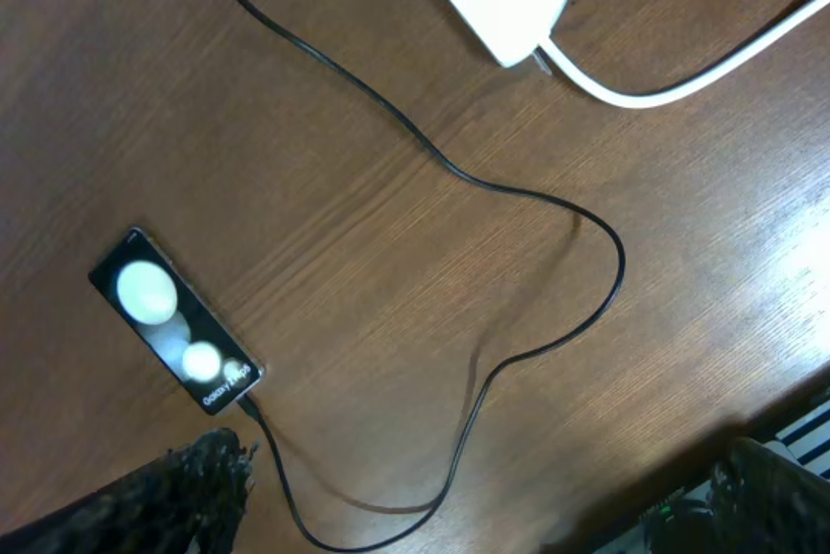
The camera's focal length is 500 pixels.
Tell me the actual length of the phone at (137, 279).
Answer:
165 mm
What depth does the camera see the phone at (137, 279) at?
Answer:
424 mm
